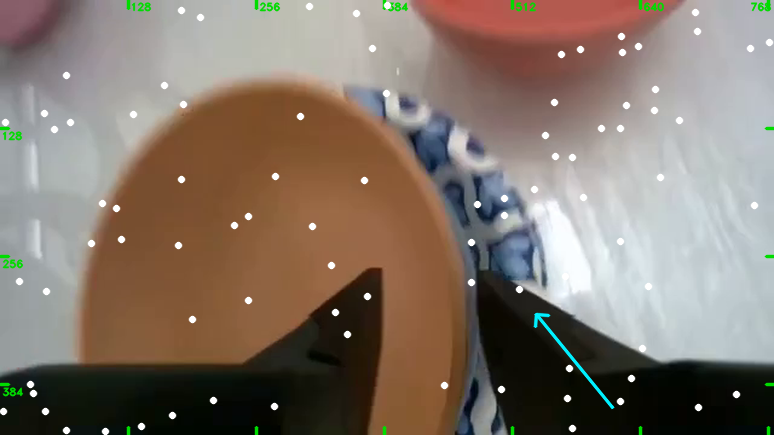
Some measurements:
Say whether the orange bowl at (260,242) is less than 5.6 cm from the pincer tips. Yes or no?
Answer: No
